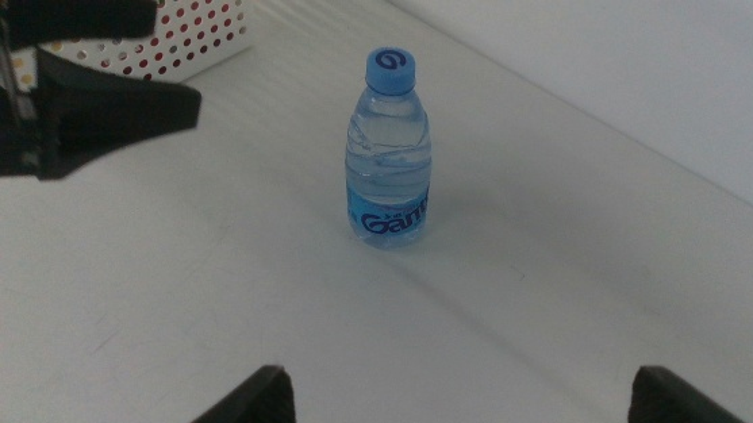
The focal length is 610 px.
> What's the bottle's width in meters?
0.060 meters
